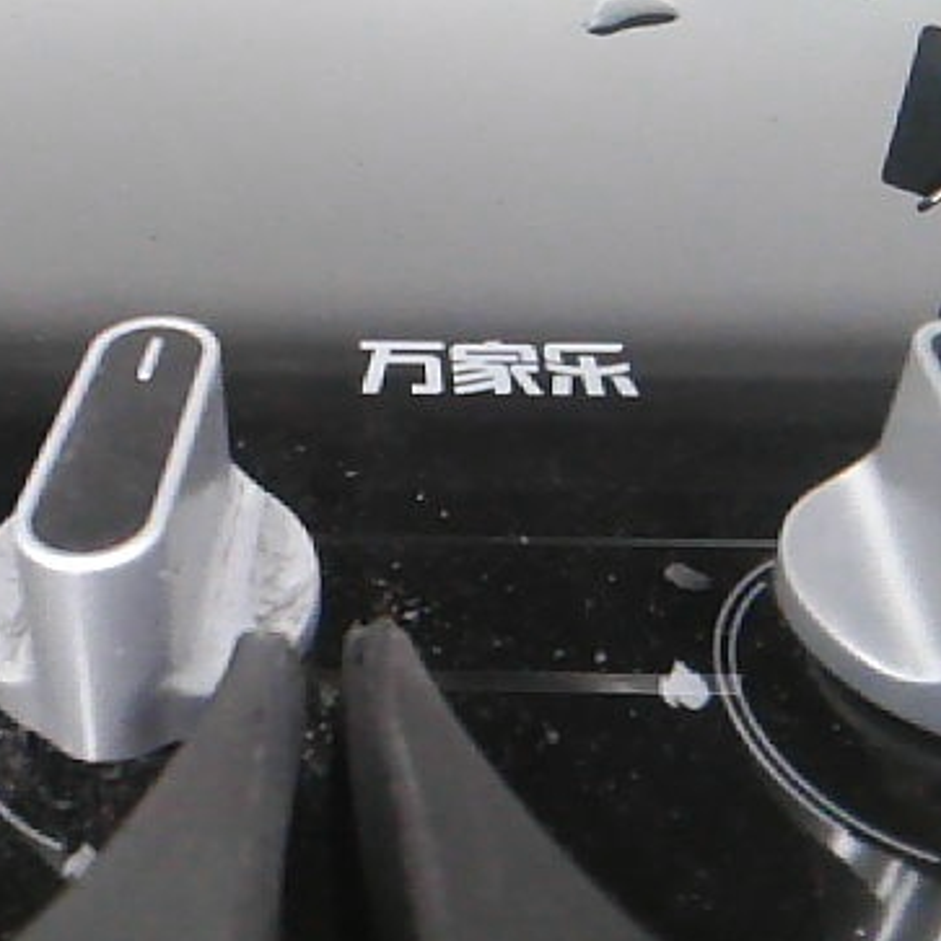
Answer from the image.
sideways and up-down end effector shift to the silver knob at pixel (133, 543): left: 1.8 centimetres and up: 1.1 centimetres
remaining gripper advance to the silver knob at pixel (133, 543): 1.4 centimetres
